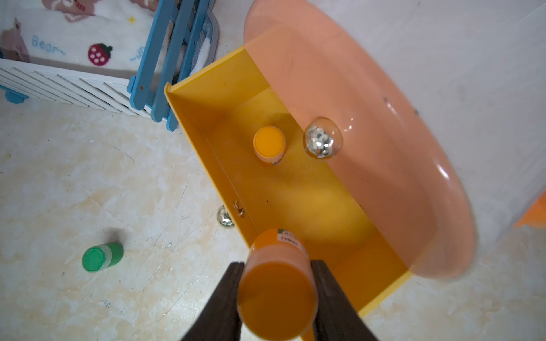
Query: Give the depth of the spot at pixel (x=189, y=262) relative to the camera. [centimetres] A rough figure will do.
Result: 30
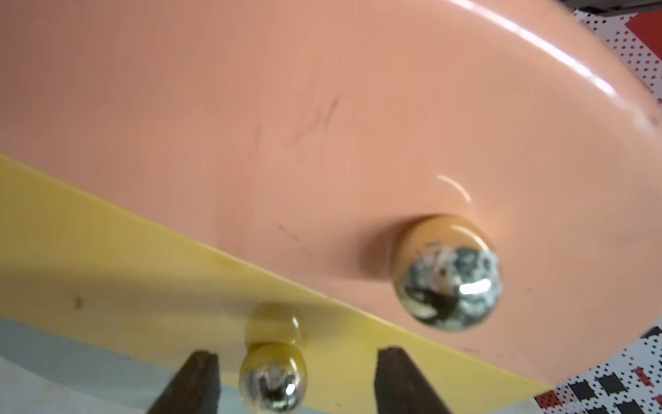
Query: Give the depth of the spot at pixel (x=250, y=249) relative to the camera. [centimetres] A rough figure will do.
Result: 9
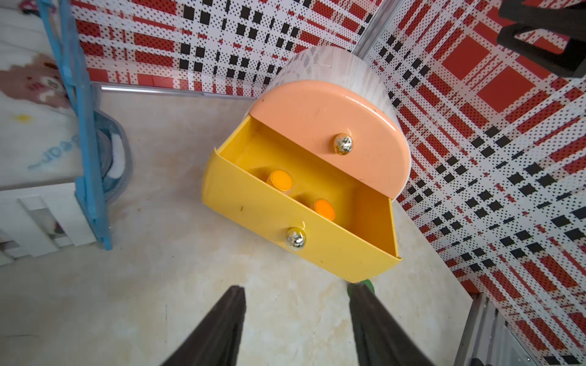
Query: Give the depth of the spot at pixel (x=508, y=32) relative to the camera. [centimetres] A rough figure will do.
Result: 24
